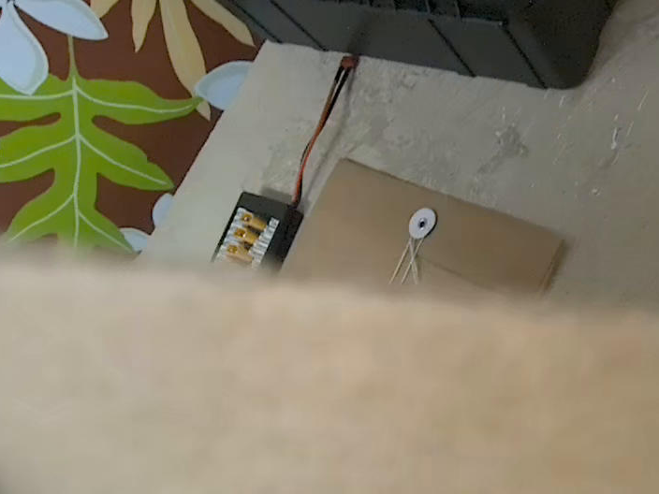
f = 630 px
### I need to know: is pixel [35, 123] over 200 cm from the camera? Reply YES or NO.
NO

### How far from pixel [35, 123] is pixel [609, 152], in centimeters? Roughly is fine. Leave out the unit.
53

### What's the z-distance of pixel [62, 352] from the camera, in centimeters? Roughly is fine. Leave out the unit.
6

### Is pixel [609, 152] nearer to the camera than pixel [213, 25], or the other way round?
pixel [609, 152]

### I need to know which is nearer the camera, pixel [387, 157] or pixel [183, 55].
pixel [387, 157]

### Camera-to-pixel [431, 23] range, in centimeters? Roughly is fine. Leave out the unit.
46

